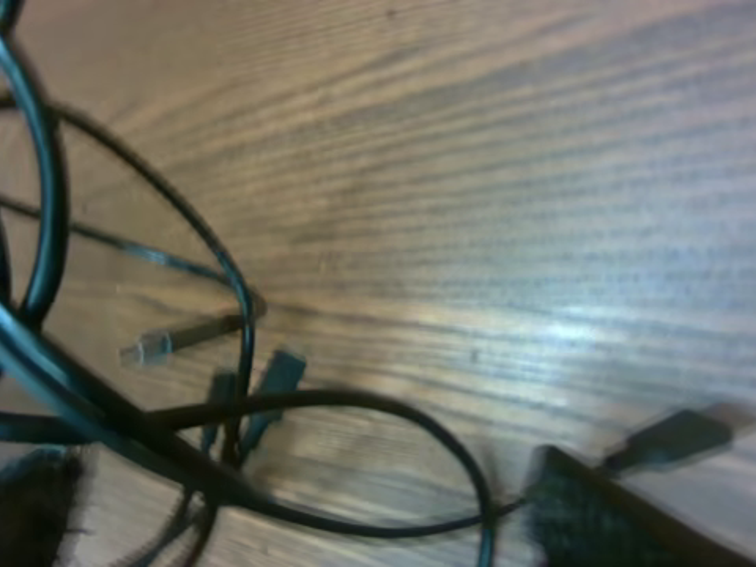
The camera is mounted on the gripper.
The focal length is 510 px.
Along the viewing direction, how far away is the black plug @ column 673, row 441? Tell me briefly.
The depth of the black plug @ column 673, row 441 is 17 cm.

